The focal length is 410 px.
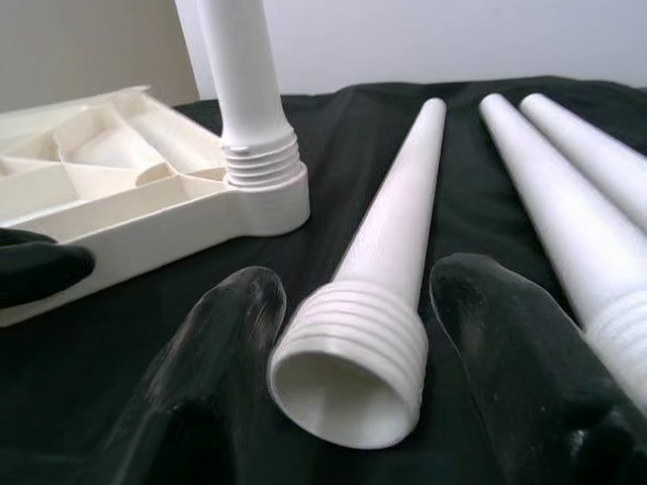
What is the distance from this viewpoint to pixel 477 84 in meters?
0.512

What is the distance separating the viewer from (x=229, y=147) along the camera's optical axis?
0.234m

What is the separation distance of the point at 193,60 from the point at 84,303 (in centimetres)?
49.3

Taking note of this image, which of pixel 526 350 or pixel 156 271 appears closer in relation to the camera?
pixel 526 350

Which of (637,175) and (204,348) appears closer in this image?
(204,348)

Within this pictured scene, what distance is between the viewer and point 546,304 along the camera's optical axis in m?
0.069

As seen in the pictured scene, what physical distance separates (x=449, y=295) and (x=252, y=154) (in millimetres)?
168

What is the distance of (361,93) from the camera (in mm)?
515

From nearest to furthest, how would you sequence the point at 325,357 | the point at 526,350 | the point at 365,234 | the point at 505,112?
the point at 526,350
the point at 325,357
the point at 365,234
the point at 505,112

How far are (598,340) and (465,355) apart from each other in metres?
0.064

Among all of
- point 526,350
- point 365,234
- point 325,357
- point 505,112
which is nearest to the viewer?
point 526,350

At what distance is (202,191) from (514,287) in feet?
0.712

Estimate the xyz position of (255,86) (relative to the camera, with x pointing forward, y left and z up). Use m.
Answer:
(0.220, 0.037, 0.082)

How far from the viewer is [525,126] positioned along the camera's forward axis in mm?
313

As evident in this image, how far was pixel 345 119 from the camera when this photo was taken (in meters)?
0.433

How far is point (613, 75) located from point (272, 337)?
57.9 cm

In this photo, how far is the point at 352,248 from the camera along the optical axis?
18.5cm

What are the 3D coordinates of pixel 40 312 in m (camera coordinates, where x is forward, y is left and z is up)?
(0.199, 0.139, -0.037)

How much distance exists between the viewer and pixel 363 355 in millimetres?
109

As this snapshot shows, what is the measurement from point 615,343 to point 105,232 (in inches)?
8.26

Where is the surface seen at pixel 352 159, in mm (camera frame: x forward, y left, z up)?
(337, -24, 65)

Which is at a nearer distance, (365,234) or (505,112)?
(365,234)

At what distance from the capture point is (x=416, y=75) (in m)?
0.554
